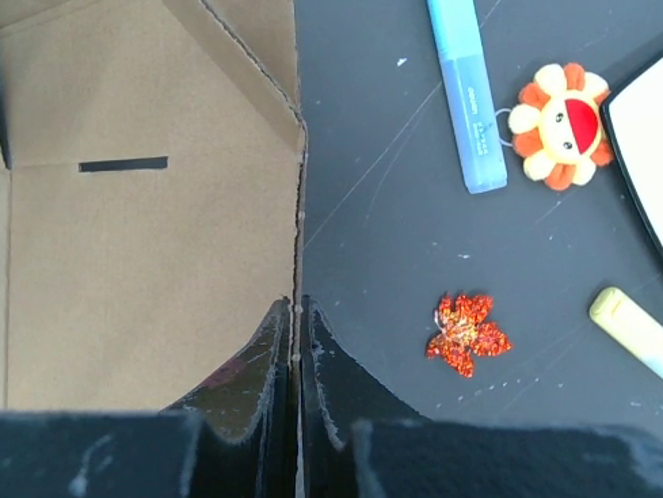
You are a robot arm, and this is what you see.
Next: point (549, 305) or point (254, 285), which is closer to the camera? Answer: Point (254, 285).
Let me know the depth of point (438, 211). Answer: 297 millimetres.
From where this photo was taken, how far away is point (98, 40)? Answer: 201 millimetres.
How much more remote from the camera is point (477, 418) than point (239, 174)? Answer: 137 millimetres.
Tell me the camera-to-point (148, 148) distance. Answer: 192 millimetres.
